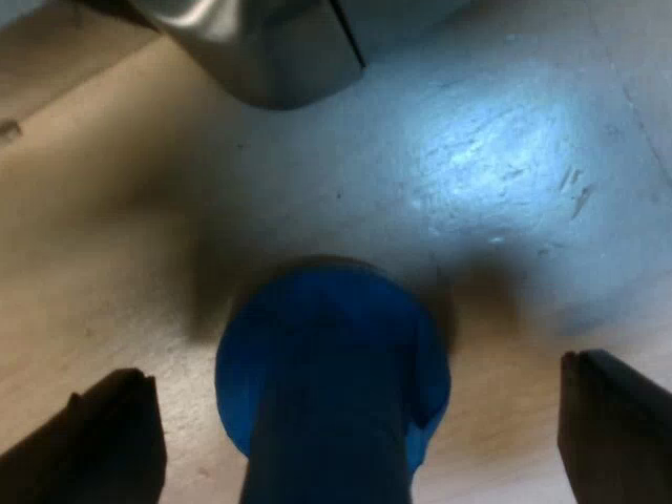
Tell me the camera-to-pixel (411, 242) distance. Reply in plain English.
Approximately 14.0cm.

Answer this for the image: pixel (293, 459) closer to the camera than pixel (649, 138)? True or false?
true

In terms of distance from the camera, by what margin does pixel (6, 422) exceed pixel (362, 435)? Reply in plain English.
That's about 5.9cm.

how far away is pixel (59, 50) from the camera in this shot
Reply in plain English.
I'd say 10.1cm.

